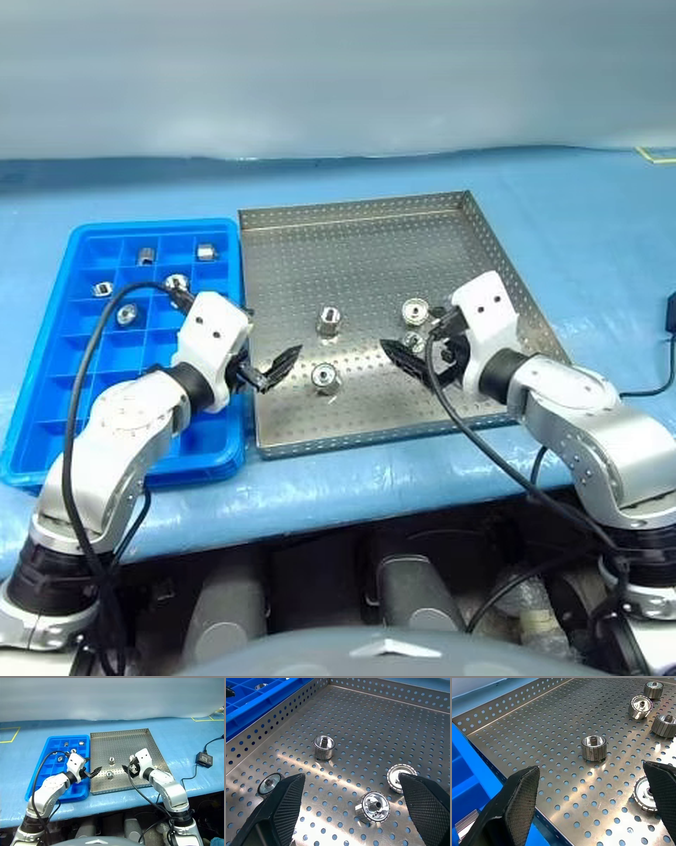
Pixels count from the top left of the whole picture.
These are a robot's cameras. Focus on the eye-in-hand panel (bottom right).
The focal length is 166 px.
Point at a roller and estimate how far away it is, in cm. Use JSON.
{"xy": [593, 747], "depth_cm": 22.5}
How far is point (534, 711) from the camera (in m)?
0.359
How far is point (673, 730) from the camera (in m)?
0.250
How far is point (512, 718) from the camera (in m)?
0.346
